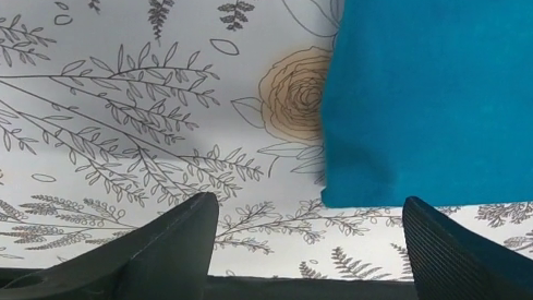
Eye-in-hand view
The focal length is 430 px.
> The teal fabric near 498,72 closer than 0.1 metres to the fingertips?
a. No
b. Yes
b
